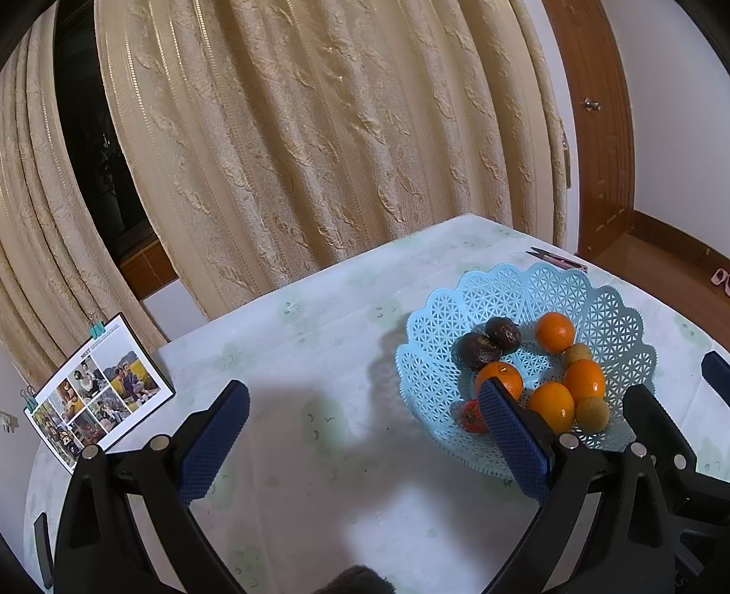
Measured from the camera, the closer of the surface at 436,486 and the surface at 306,363 is the surface at 436,486.
Depth-wise, of the surface at 479,288 and the surface at 406,76, the nearer is the surface at 479,288.
Relative to the camera, the surface at 236,321 sits at a depth of 41.2 cm.
The depth of the surface at 267,328 is 40.0 cm.
